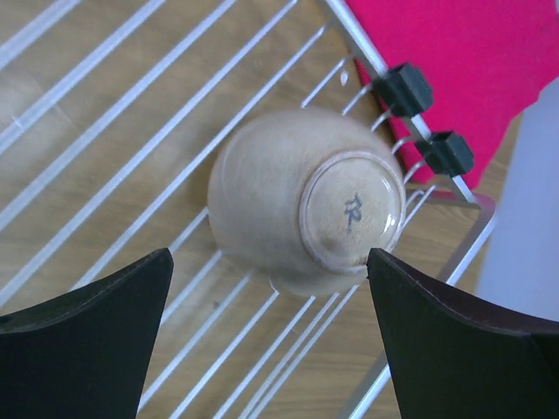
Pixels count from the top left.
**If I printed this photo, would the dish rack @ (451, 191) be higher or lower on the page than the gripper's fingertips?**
higher

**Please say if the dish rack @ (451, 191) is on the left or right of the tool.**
right

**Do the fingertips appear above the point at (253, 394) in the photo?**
yes

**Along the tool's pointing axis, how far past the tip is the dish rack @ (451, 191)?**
3.6 inches

